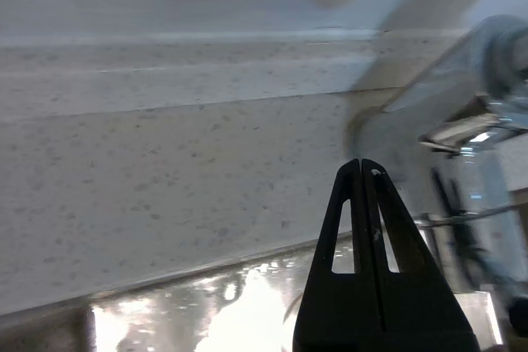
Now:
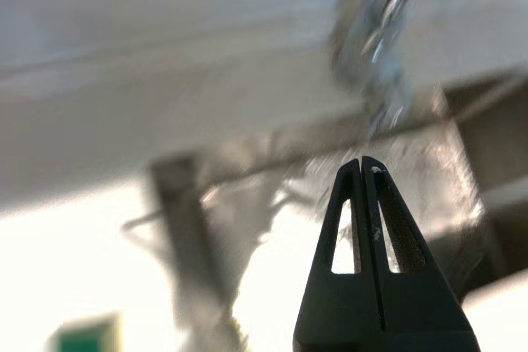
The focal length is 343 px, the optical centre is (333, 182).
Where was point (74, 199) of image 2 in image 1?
out of view
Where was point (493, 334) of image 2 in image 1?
out of view
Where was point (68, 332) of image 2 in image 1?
out of view
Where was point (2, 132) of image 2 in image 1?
out of view
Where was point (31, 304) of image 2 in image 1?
out of view
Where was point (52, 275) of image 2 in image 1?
out of view
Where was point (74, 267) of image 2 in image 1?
out of view
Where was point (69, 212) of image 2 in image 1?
out of view
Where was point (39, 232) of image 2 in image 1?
out of view
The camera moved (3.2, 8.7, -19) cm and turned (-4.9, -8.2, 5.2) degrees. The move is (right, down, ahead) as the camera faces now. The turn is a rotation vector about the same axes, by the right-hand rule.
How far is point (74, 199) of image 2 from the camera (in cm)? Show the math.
Same point in image 1: out of view, so can't triangulate
Depth: about 35.4 cm
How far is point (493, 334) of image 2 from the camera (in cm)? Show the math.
Same point in image 1: out of view, so can't triangulate
Depth: about 40.1 cm
